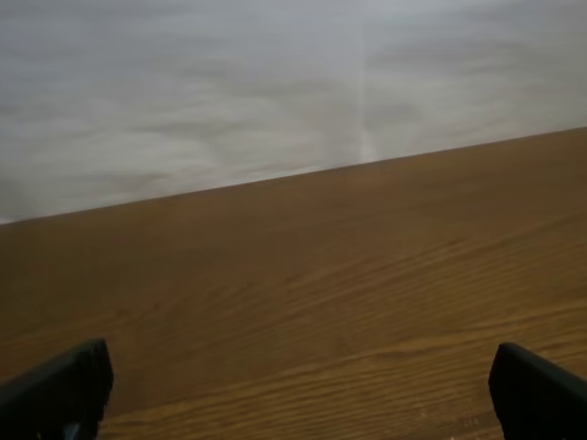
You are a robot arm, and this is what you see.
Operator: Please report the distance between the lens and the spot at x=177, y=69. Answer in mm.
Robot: The spot at x=177, y=69 sits 550 mm from the camera.
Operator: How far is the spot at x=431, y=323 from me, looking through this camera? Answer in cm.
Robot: Seen from the camera, the spot at x=431, y=323 lies at a depth of 34.2 cm.
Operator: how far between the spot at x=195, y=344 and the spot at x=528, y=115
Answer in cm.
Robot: Measured point to point, the spot at x=195, y=344 and the spot at x=528, y=115 are 69.2 cm apart.
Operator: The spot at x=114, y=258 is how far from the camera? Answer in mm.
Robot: The depth of the spot at x=114, y=258 is 479 mm.
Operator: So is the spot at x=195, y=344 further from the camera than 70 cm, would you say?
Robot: Nope
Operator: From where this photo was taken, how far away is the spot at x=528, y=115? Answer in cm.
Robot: The range from the camera to the spot at x=528, y=115 is 70.7 cm.
